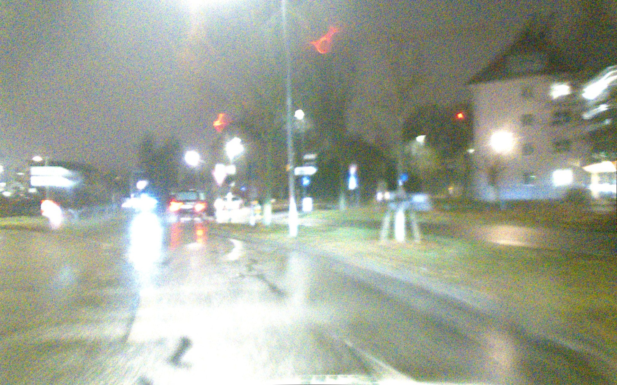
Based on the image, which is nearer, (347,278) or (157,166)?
(347,278)

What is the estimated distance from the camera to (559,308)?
627 centimetres

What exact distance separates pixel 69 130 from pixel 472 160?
130 ft

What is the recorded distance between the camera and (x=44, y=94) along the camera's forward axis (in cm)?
2778

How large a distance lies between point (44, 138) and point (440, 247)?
2325 centimetres

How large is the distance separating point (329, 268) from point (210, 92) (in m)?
13.0

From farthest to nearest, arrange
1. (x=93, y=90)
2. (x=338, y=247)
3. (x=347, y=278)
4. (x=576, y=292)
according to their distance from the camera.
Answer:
(x=93, y=90) > (x=338, y=247) > (x=347, y=278) > (x=576, y=292)

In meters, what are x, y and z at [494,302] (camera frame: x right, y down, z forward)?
(2.37, 1.42, 6.79)

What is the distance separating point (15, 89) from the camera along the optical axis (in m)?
27.1

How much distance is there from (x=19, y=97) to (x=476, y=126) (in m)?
42.0

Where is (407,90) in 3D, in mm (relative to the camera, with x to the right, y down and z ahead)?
(2476, -2467, 13617)

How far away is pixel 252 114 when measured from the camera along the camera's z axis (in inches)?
899

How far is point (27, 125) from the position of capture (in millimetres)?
27516

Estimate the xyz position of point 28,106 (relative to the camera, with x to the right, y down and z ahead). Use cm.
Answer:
(-1507, -418, 2741)

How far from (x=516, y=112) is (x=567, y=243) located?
42.1 meters

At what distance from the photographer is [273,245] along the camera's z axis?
16196 millimetres

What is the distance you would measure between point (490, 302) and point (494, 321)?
2.14 feet

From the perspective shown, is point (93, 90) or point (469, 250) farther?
point (93, 90)

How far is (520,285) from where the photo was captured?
7.93 meters

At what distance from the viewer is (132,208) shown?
79026mm

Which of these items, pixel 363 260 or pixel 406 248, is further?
pixel 406 248

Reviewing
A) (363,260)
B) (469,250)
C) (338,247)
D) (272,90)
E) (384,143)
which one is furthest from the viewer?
(272,90)

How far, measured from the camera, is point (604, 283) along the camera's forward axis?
784cm
